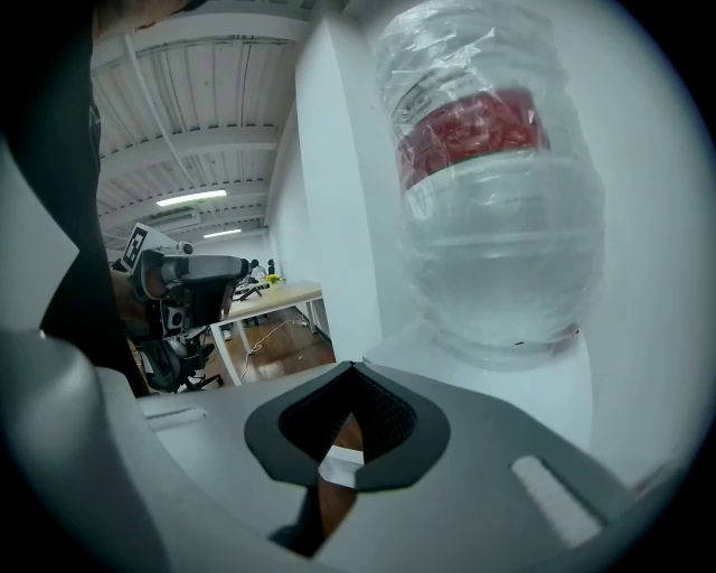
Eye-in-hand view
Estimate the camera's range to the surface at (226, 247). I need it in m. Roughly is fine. That's 4.22 metres.
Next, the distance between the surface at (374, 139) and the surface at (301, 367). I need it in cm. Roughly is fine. Straight line: 180 centimetres.
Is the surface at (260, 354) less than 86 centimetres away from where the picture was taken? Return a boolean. False
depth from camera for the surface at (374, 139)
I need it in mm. Around 485 millimetres.
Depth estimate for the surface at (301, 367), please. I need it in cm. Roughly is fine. Somewhere near 152 centimetres.
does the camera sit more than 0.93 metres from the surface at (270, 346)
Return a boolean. True
